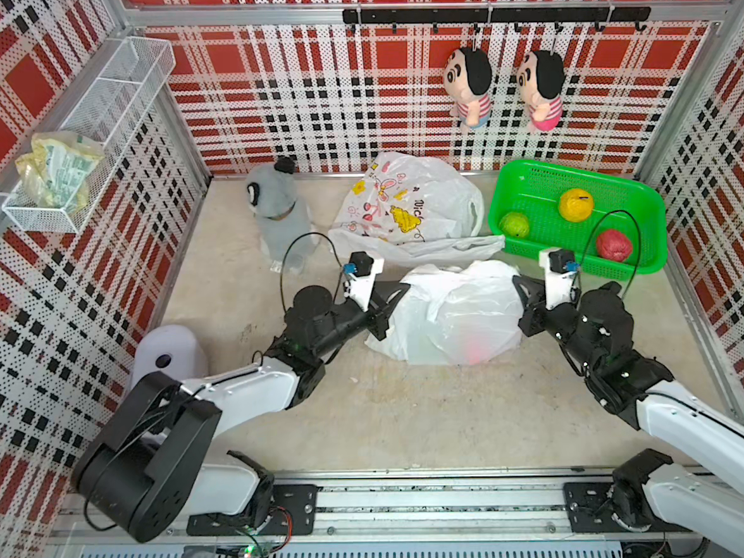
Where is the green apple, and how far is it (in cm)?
(513, 224), 104.7 cm
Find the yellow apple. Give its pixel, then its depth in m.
(576, 204), 1.088 m
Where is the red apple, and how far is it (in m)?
(613, 245), 1.012 m
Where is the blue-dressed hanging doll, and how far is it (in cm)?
(468, 73), 92.5 cm
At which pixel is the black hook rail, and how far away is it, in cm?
(597, 18), 90.2 cm
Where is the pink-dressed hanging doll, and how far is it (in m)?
(540, 78), 0.938 m
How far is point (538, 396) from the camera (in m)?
0.871
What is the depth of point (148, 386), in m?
0.465
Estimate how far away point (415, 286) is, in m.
0.802
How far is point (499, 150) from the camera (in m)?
1.251
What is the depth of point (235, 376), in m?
0.547
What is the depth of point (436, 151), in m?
1.253
